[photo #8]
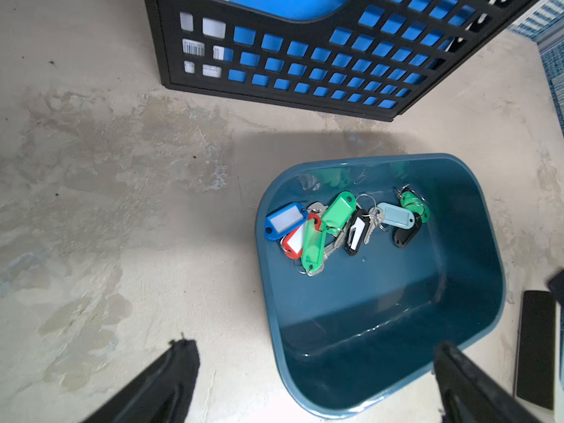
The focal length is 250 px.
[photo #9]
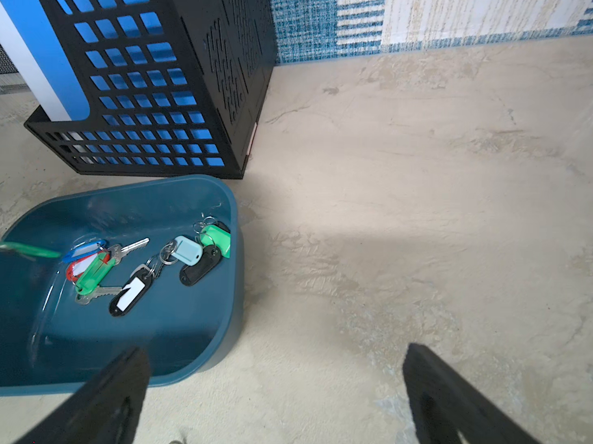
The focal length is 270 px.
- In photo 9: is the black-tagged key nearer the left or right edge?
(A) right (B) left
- B
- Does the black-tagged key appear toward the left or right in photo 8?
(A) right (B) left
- A
